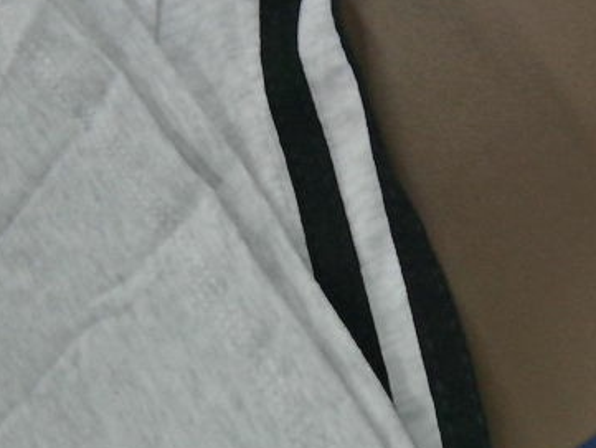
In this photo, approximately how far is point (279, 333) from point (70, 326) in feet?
0.199

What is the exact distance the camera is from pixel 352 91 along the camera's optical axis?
201 mm

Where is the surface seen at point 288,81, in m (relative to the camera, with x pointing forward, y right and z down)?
(0.205, -0.002, -0.038)

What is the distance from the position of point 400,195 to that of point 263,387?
0.201 feet

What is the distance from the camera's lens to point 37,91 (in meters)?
0.216

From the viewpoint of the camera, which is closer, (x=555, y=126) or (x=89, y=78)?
(x=555, y=126)

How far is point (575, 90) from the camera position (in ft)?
0.624

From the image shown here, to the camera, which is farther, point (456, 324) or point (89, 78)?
point (89, 78)

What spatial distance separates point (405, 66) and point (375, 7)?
0.057 feet

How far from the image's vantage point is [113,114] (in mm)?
212

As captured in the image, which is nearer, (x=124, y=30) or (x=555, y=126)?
(x=555, y=126)

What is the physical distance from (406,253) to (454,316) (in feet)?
0.067

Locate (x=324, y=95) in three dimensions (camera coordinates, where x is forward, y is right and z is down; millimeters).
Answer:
(203, 7, -34)

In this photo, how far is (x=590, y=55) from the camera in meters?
0.189

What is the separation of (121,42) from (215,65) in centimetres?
2.6

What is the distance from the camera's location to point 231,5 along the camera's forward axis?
21.0cm

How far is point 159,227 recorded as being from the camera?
20.8cm

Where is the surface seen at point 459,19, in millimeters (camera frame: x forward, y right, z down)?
(196, 42, -53)

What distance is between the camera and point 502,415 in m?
0.194

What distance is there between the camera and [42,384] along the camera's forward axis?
0.218 meters

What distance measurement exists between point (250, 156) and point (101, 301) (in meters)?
0.057
